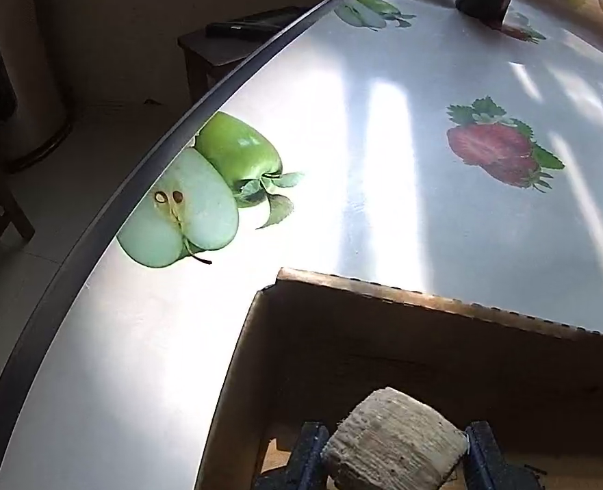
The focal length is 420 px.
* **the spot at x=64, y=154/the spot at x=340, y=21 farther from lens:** the spot at x=64, y=154
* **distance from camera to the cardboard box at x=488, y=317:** 0.115m
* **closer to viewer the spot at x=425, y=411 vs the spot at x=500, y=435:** the spot at x=425, y=411
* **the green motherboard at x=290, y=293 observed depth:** green motherboard not visible
